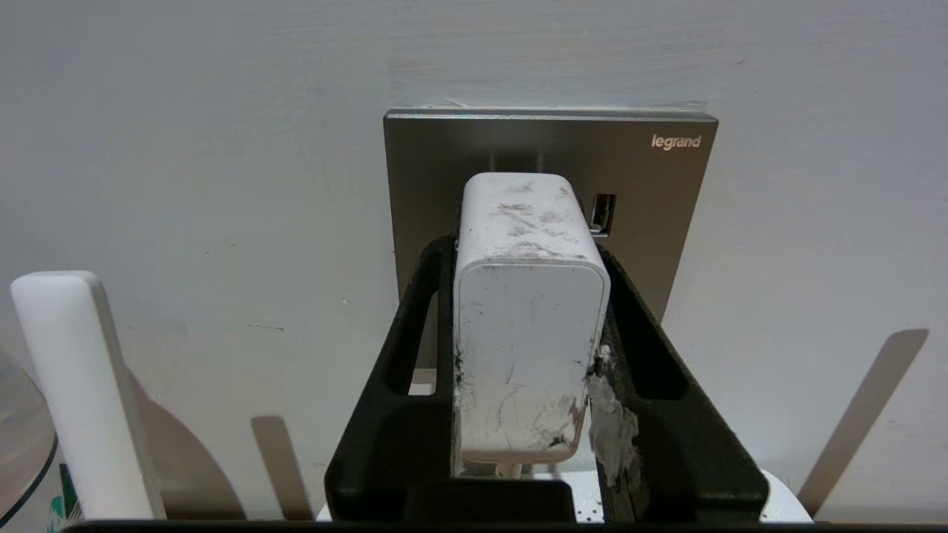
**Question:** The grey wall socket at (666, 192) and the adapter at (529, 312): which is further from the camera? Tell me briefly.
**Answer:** The grey wall socket sits farther back.

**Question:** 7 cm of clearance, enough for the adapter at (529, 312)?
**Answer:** Yes.

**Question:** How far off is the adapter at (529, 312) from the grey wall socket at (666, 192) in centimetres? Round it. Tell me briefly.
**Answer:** Close to 7 cm.

